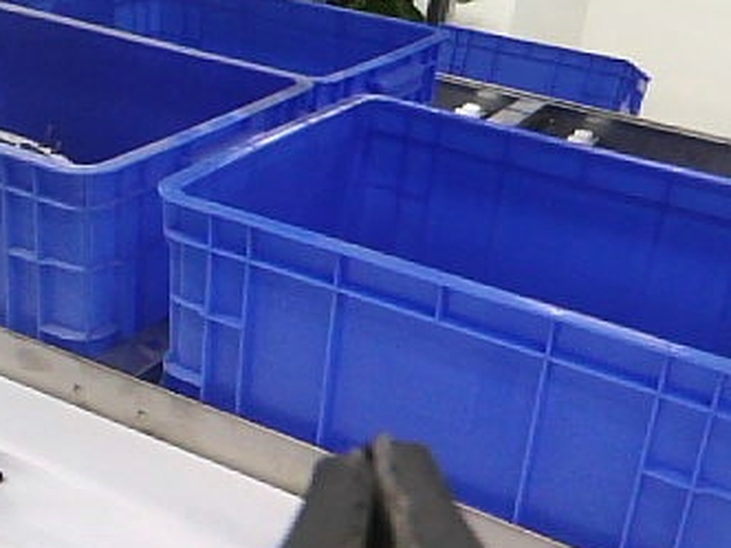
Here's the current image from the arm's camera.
Estimate depth: the spot at [260, 3]. Answer in mm.
In camera coordinates, the spot at [260, 3] has a depth of 1355 millimeters.
What's the distance from my viewpoint to the spot at [496, 139] (mm)?
The estimated depth of the spot at [496, 139] from the camera is 921 millimeters.
Distance to the spot at [641, 324] exceeds distance to the spot at [45, 445] by how much (mm)?
The distance from the camera to the spot at [641, 324] exceeds that to the spot at [45, 445] by 174 millimeters.
